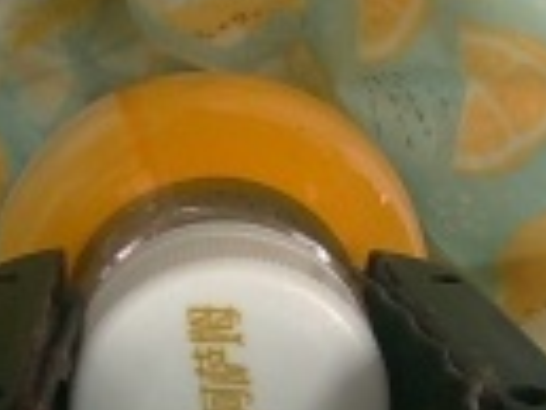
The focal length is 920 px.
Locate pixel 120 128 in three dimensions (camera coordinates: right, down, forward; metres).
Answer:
(-0.022, -0.011, 0.130)

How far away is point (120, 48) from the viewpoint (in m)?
0.226

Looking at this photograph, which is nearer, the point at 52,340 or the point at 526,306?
the point at 52,340

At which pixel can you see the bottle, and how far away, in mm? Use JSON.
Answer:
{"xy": [222, 399], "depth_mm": 90}

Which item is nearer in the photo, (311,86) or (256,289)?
(256,289)

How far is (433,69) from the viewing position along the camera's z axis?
0.553 feet

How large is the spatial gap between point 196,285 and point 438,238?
108 mm

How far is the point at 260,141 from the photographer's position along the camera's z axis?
0.128 m

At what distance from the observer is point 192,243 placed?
0.306ft

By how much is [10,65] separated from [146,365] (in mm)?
144

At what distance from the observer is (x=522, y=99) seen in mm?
165

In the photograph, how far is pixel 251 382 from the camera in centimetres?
9.0

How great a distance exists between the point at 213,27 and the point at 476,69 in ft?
0.169

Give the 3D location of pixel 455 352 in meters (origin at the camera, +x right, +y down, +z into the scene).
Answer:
(0.016, 0.014, 0.087)

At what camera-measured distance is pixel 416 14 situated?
164 mm

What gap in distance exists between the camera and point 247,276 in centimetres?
8.8

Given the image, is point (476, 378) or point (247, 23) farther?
point (247, 23)
